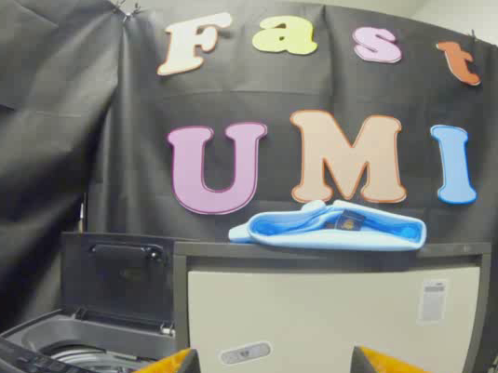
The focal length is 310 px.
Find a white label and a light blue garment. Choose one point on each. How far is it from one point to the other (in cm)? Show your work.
White label: pixel (433, 299), depth ≈ 33.2 cm
Light blue garment: pixel (330, 227), depth ≈ 32.7 cm
Offset across the image ≈ 16.7 cm
Depth offset = 33.2 - 32.7 = 0.5 cm
Straight-line distance = √(offset across the image² + depth offset²) = √(16.7² + 0.5²) = 16.7 cm
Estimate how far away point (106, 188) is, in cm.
81.1
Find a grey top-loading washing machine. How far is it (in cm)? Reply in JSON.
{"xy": [70, 359], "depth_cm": 50.9}
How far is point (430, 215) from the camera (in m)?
0.884
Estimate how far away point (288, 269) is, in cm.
31.9
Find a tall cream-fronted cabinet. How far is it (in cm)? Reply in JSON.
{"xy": [330, 364], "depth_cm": 32.0}
